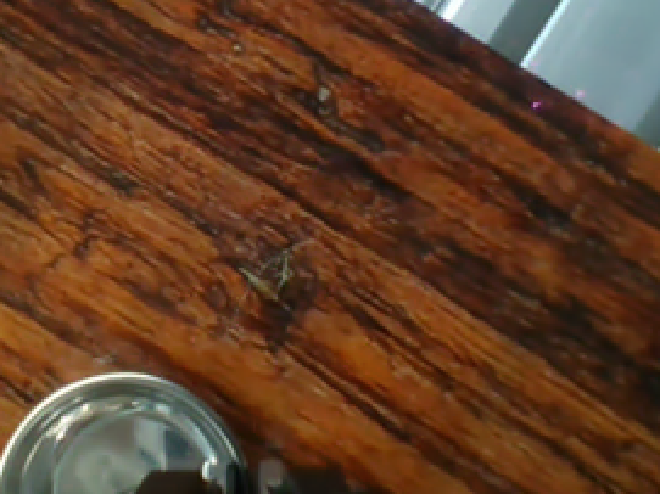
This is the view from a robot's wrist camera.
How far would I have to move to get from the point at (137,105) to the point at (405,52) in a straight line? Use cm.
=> ~6.9 centimeters
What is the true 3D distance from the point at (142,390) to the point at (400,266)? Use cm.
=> ~7.1 centimeters
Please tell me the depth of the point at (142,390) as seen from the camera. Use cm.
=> ~26.7 centimeters
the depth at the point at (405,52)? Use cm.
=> ~27.5 centimeters
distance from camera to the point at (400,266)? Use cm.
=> ~27.8 centimeters
